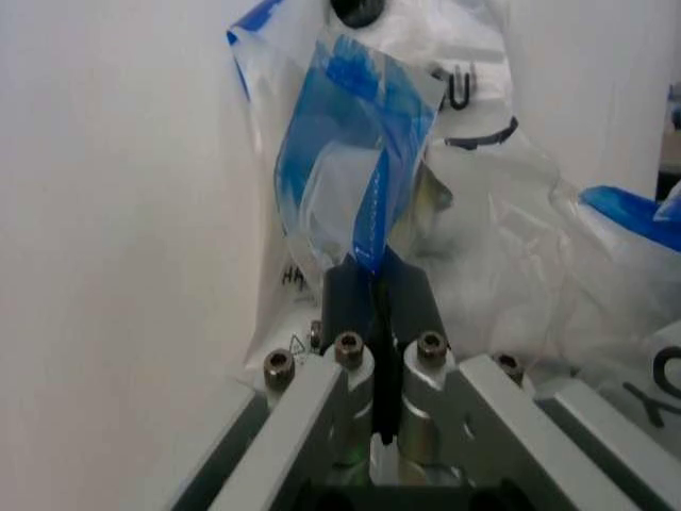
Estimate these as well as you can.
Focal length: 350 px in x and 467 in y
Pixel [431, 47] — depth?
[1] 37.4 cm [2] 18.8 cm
1
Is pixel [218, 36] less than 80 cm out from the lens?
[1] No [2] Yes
2
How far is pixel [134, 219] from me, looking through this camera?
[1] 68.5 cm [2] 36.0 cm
2
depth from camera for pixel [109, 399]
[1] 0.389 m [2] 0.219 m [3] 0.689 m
1
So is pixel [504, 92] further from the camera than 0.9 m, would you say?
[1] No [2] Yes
1
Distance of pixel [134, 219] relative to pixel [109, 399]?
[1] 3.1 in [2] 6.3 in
2
